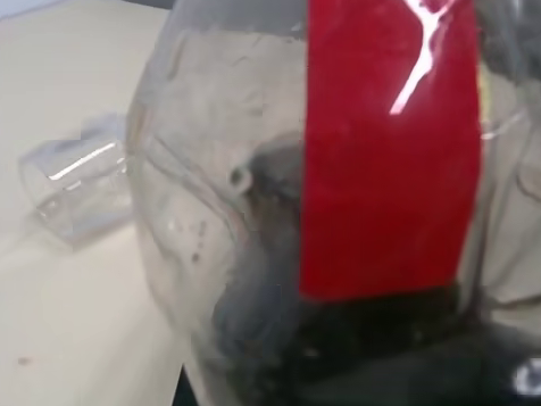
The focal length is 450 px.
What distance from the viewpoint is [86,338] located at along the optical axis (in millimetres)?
252

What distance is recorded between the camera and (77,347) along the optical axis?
24.8 centimetres

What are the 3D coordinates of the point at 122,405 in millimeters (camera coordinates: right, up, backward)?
(-71, -98, -222)

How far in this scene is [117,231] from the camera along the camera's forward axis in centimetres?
31.9

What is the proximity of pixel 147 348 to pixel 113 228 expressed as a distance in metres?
0.105

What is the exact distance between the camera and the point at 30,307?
0.269 metres

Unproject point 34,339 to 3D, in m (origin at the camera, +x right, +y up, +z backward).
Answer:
(-0.128, -0.074, -0.252)

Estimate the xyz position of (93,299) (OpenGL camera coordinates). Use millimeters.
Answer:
(-104, -57, -274)

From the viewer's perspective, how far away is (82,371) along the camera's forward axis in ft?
0.776

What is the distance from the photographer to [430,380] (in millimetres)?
93

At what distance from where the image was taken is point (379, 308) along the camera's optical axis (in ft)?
0.344

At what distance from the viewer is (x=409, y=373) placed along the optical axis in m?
0.095

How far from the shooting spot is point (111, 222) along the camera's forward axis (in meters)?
0.325
